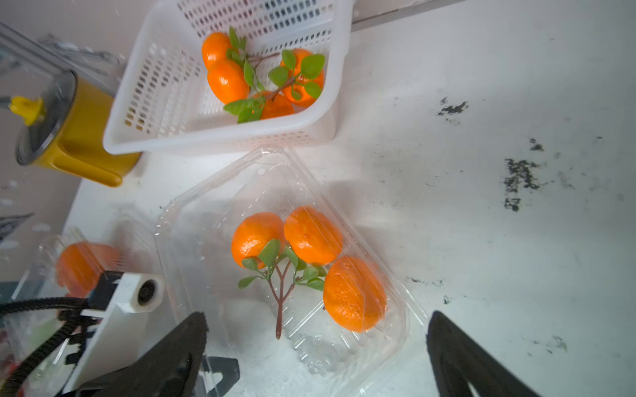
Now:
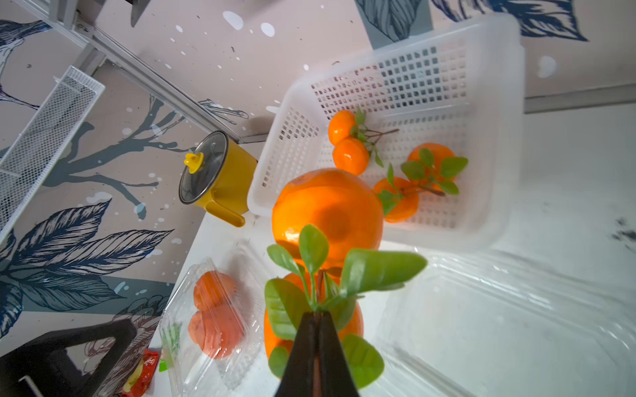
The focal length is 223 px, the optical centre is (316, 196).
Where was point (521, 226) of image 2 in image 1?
[378, 121]
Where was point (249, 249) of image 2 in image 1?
[135, 213]
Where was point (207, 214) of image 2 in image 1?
[82, 188]
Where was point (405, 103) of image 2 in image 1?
[282, 23]
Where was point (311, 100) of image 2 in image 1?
[184, 27]
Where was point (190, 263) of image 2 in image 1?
hidden
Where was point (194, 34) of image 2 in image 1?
out of view
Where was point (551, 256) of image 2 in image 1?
[398, 141]
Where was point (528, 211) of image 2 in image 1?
[383, 107]
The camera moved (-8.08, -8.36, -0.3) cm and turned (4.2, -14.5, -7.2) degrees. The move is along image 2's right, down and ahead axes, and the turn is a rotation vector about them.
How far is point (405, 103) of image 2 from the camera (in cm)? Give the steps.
Match in image 1: (282, 23)
Lens distortion: small, but non-square pixels can throw off triangulation
Depth by eye: about 38.2 cm
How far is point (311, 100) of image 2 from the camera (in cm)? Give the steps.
Match in image 1: (184, 27)
Lens distortion: small, but non-square pixels can throw off triangulation
Depth by eye: about 44.7 cm
